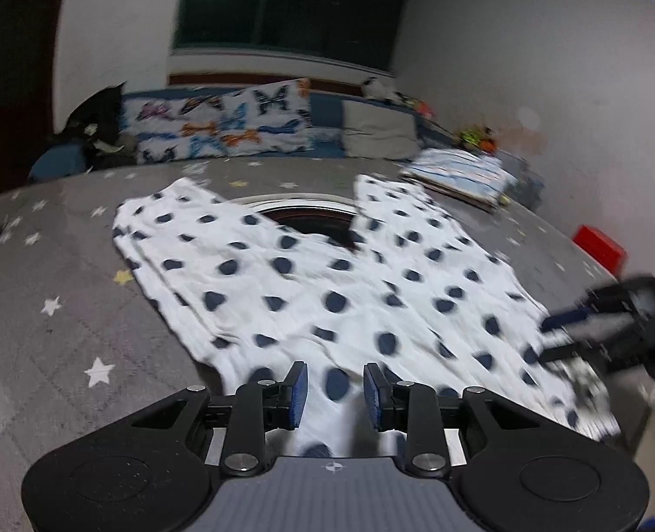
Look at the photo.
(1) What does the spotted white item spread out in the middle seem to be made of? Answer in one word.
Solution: Fabric
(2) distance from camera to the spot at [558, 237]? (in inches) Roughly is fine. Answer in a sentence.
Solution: The camera is separated from the spot at [558, 237] by 22 in.
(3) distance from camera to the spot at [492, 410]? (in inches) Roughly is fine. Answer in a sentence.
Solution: The depth of the spot at [492, 410] is 3 in.
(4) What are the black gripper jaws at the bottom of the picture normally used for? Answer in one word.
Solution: Grasping
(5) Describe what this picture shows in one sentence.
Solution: A robot gripper faces a white cloth with dark spots lying on a grey star-patterned surface, with cushions behind it and another gripper at the right.
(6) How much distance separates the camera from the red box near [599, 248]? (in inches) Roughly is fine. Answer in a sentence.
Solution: The scene depth at the red box near [599, 248] is 44 in.
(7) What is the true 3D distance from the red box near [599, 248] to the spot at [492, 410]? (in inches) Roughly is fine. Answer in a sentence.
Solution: Measured in 3D, the distance from the red box near [599, 248] to the spot at [492, 410] is 65 in.
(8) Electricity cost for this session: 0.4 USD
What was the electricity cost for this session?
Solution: 0.4 USD
